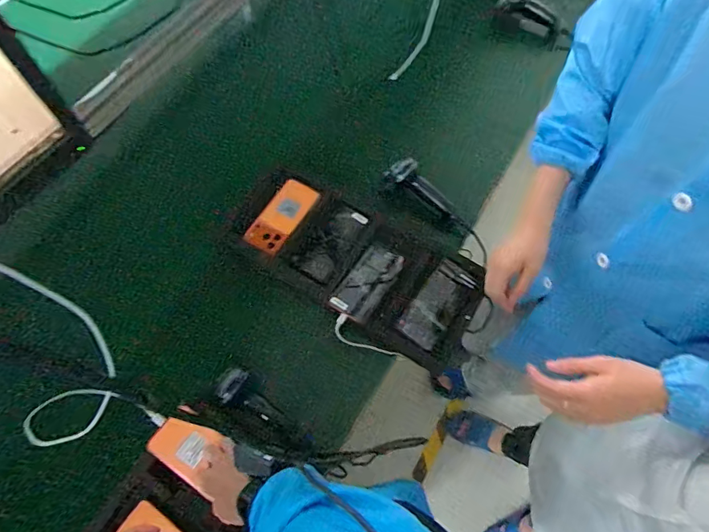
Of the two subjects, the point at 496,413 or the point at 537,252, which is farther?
the point at 496,413

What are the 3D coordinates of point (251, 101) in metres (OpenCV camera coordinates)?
(-0.169, -0.270, 0.734)

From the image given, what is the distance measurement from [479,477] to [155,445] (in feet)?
3.184

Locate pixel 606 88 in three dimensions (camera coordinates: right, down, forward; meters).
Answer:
(0.333, -0.235, 0.586)

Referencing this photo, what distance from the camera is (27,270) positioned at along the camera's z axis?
18.92 inches

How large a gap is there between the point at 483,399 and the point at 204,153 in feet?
3.600

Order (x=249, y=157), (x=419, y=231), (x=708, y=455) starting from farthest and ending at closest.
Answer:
1. (x=419, y=231)
2. (x=249, y=157)
3. (x=708, y=455)

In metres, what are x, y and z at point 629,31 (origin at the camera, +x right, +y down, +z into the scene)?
(0.329, -0.281, 0.530)

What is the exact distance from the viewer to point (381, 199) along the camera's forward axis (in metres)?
0.873

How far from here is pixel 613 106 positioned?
58.9 centimetres

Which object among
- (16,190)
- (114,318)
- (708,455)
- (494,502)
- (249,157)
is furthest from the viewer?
(494,502)

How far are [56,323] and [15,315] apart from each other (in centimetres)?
5.7

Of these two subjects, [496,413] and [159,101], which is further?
[496,413]

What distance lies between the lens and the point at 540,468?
76.0 centimetres

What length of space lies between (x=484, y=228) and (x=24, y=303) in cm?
75.2

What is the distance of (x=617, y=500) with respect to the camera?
56.8 centimetres

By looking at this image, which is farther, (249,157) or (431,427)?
(431,427)

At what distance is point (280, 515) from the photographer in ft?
1.451

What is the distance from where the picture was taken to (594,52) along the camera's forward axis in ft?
1.908

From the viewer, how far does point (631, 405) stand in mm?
519

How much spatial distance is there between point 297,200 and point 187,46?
349 millimetres

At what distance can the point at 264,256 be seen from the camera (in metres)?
0.835

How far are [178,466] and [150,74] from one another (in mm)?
524
